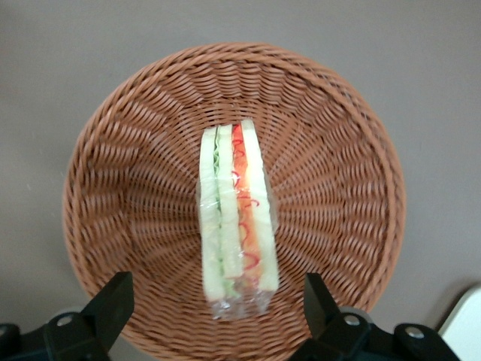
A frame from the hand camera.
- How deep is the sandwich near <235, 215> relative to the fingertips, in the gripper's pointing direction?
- About 1.8 in.
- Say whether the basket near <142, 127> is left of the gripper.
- yes
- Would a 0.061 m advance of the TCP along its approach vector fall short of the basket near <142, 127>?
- yes
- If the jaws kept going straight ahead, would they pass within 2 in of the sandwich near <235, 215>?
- yes
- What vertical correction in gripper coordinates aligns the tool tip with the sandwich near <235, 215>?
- Up by 0.9 in.
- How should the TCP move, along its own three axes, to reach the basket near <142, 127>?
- Left by 3.1 in; up by 3.4 in; forward by 4.7 in.
